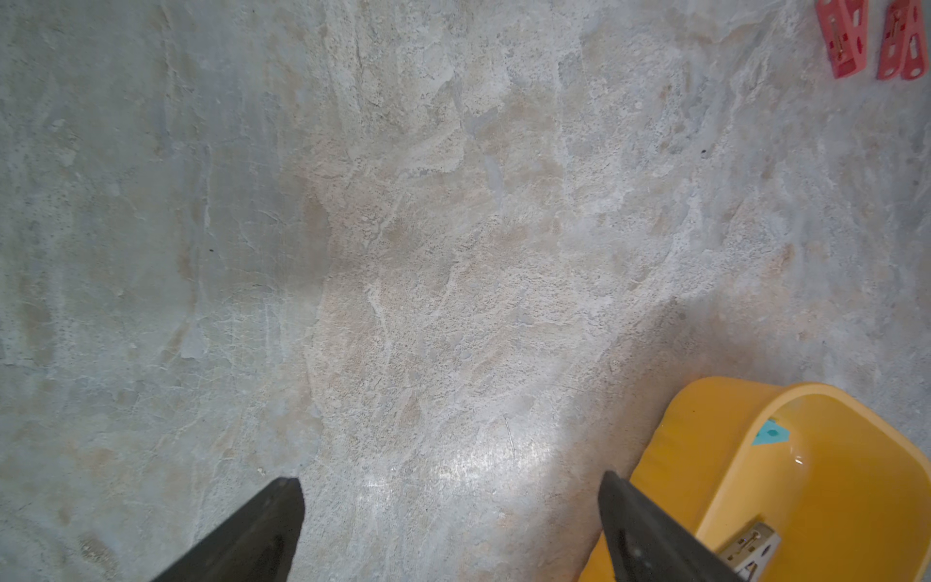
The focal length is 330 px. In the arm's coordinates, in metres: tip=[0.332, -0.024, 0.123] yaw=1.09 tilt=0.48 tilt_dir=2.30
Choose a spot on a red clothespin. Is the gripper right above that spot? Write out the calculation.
Red clothespin: at (835, 17)
Spot straight below the gripper: (424, 381)
Error right in the picture ≈ 0.296 m
Error up in the picture ≈ 0.237 m
Picture right, in the arm's axes = (cos(yaw), sin(yaw)) = (cos(1.09), sin(1.09)) = (0.462, 0.887)
Picture up, in the arm's axes = (-sin(yaw), cos(yaw)) = (-0.887, 0.462)
Move = error right · picture right + error up · picture up = 0.296 · (0.462, 0.887) + 0.237 · (-0.887, 0.462) = (-0.073, 0.372) m
New position = tip + move = (0.332, -0.024) + (-0.073, 0.372) = (0.259, 0.348) m
Length of the move = √((-0.073)² + 0.372²) = 0.379 m
Lined up (within 0.02 m)? 0.379 ≥ 0.02, so no
